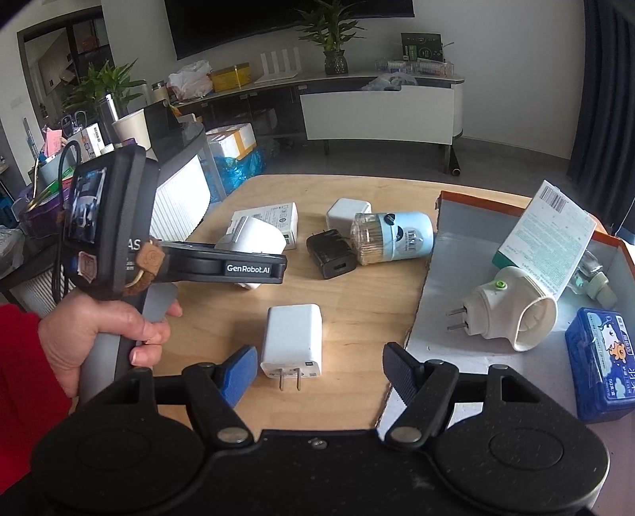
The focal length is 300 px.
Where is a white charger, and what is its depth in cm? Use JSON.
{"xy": [292, 350], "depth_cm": 18.8}
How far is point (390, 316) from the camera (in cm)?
22.5
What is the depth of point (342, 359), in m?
0.206
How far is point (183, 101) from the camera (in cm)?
120.9
